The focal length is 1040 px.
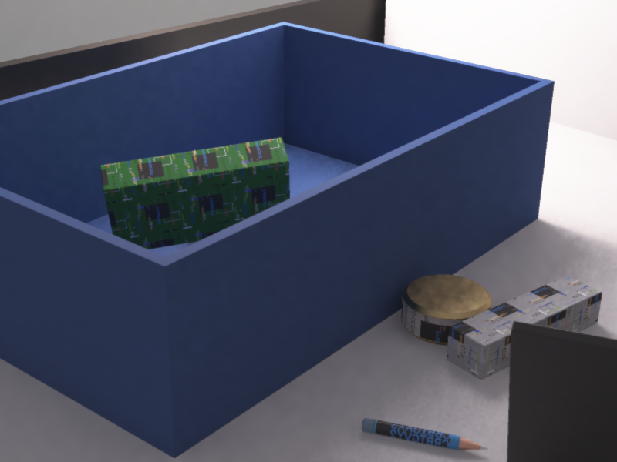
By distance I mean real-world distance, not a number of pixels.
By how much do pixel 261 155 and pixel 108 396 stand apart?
0.957 feet

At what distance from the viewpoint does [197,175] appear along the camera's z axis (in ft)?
3.267

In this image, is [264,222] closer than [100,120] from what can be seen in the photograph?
Yes

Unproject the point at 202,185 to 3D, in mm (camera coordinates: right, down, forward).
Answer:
(-103, -44, 1007)

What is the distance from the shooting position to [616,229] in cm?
121.2

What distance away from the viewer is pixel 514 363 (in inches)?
24.92

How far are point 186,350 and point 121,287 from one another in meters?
0.069

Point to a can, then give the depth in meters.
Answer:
[441,305], 0.972 meters

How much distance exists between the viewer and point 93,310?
82.0 cm

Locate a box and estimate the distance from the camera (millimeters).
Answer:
(541, 306), 971 millimeters

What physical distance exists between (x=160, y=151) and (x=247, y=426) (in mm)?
500

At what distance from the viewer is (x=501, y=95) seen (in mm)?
1202

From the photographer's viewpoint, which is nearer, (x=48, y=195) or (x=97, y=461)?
(x=97, y=461)

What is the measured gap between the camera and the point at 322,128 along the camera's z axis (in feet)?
4.576

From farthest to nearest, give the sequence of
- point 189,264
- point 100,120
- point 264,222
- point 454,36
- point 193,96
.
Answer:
point 454,36
point 193,96
point 100,120
point 264,222
point 189,264

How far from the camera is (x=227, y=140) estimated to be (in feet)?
4.443

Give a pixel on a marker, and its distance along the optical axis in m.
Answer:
(419, 435), 0.832 m

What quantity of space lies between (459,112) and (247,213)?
338 mm

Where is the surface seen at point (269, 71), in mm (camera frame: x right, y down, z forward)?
(-52, -212, 1382)

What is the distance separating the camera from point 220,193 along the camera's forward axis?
1.020m
